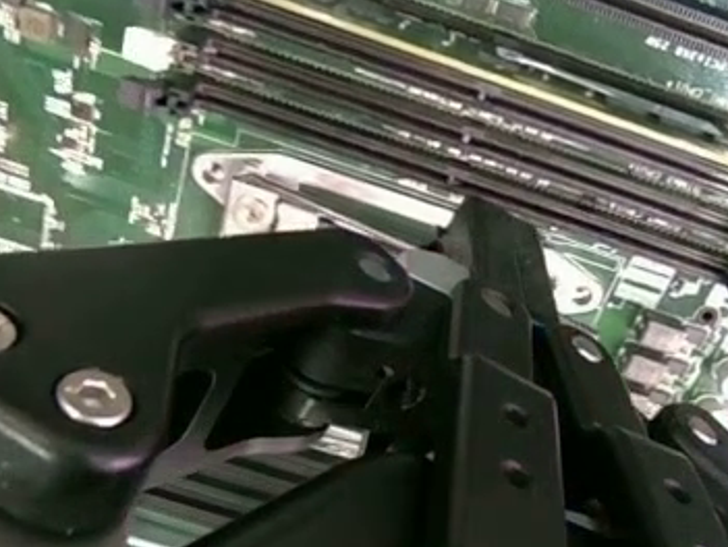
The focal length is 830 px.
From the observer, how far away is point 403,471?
0.276ft

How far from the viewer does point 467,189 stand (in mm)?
188

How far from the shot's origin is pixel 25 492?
2.72 inches

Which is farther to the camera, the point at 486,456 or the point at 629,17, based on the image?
the point at 629,17

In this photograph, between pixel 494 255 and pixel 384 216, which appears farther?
pixel 384 216

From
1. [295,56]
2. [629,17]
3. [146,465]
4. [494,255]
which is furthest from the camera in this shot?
[295,56]

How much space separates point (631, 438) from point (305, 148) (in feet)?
0.39

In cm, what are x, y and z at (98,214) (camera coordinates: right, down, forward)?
(-6.5, -1.4, 20.9)

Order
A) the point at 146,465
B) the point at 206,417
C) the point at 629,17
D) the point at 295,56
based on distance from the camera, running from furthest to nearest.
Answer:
1. the point at 295,56
2. the point at 629,17
3. the point at 206,417
4. the point at 146,465

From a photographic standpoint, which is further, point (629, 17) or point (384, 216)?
point (384, 216)

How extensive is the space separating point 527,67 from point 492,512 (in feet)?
0.41

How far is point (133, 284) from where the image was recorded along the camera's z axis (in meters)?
0.09

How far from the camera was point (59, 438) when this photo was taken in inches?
2.66

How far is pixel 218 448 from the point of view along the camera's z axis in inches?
3.94

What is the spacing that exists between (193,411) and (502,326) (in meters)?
0.04

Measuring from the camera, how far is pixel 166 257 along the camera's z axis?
9.4 centimetres

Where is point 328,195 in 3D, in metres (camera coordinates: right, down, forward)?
(-0.008, -0.018, 0.196)

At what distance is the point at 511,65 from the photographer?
0.576 ft

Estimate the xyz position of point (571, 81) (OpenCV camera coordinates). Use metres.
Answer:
(0.045, -0.041, 0.177)

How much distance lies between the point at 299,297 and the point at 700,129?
0.12m

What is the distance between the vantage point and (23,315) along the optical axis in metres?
0.08

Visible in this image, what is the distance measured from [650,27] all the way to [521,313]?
8.0 centimetres

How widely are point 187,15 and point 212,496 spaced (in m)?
0.14
